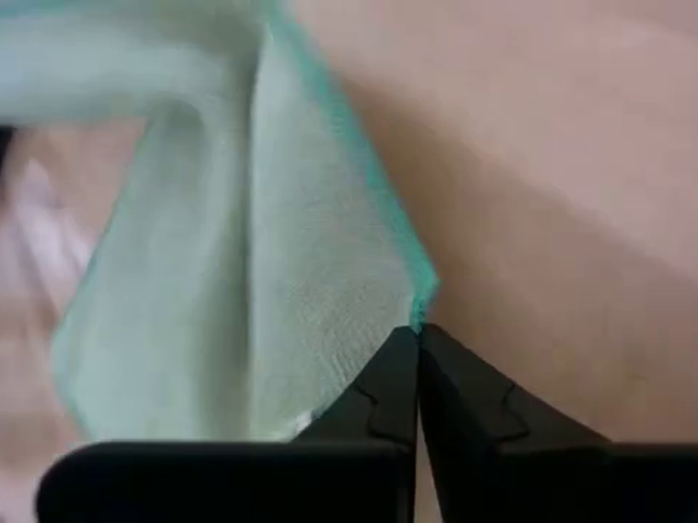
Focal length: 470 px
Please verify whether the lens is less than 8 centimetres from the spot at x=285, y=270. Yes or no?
No

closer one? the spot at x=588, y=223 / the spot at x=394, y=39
spot at x=588, y=223

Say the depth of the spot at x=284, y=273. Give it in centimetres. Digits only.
17.3

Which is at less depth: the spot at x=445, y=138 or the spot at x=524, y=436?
spot at x=524, y=436

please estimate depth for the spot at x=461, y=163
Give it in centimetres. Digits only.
13.9

